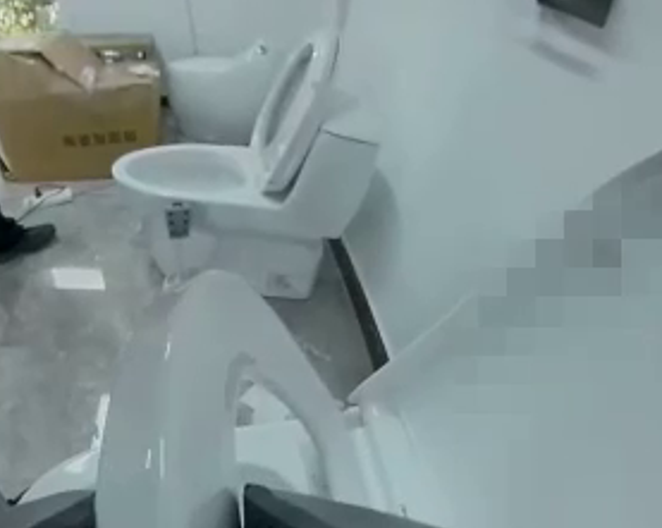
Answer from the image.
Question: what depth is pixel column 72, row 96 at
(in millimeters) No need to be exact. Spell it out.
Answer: One thousand one hundred ninety-six millimetres.

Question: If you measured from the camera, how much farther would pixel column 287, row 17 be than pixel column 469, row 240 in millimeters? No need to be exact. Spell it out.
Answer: One thousand two hundred eighty-three millimetres.

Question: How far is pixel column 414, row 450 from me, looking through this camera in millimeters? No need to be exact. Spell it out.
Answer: Four hundred fifty-three millimetres.

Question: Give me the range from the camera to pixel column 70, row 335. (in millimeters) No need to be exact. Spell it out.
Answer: Eight hundred fifty-seven millimetres.

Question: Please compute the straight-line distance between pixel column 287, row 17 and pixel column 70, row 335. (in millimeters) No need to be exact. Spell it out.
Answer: Two thousand two hundred seventy millimetres.

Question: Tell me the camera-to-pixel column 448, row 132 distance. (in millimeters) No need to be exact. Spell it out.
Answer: Nine hundred thirty-five millimetres.

